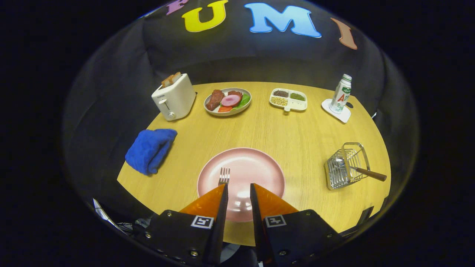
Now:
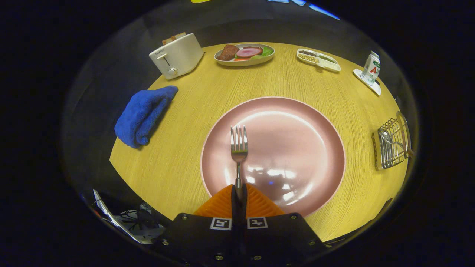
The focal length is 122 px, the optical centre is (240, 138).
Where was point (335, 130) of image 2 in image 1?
[280, 167]
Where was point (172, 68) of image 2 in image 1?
[171, 112]
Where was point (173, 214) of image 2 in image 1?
hidden
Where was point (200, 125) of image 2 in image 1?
[195, 164]
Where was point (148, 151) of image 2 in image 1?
[157, 178]
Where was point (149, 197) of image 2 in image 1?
[158, 209]
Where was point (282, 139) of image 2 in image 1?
[246, 174]
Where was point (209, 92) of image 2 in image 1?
[201, 139]
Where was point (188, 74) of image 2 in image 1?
[184, 118]
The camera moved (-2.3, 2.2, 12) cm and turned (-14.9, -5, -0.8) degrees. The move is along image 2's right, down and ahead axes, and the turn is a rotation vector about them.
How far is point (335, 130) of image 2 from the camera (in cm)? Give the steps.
Same point in image 1: (280, 167)
Lens distortion: too large to triangulate
Depth ≈ 13.1 cm
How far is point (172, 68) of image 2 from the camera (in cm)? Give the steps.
Same point in image 1: (171, 112)
Lens distortion: too large to triangulate
Depth ≈ 26.5 cm
